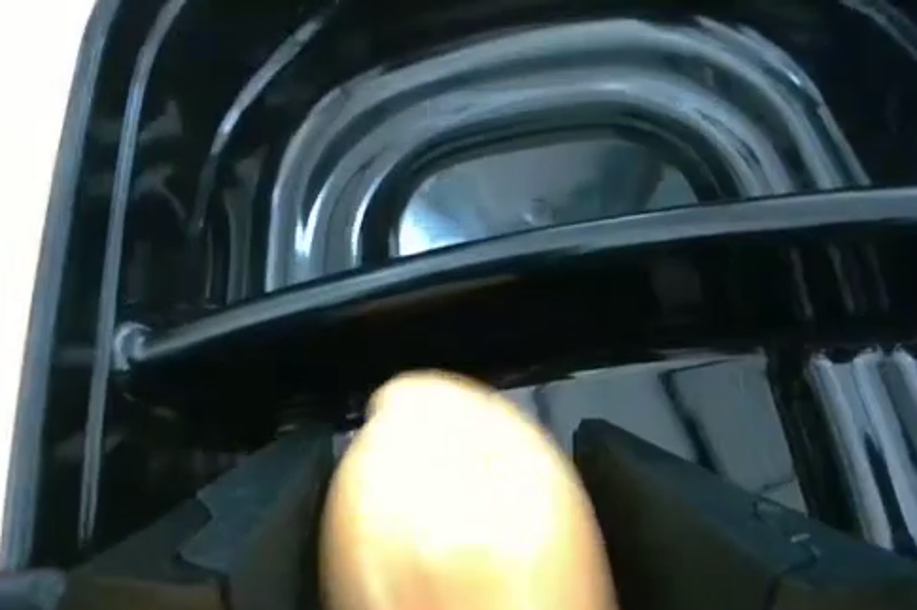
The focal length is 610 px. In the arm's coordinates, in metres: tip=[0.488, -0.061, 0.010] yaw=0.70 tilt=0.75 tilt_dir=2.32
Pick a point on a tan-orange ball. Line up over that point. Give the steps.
Tan-orange ball: at (456, 529)
Spot straight below the gripper: (460, 451)
Error right in the picture ≈ -0.002 m
Error up in the picture ≈ -0.017 m
Picture right, in the arm's axes = (cos(yaw), sin(yaw)) = (cos(0.70), sin(0.70)) = (0.765, 0.644)
Picture up, in the arm's axes = (-sin(yaw), cos(yaw)) = (-0.644, 0.765)
Move = error right · picture right + error up · picture up = -0.002 · (0.765, 0.644) + (-0.017) · (-0.644, 0.765) = (0.009, -0.014) m
New position = tip + move = (0.488, -0.061) + (0.009, -0.014) = (0.497, -0.075) m
Distance to move = √(0.009² + (-0.014)²) = 0.017 m
Already lined up (within 0.02 m)? 0.017 < 0.02, so yes
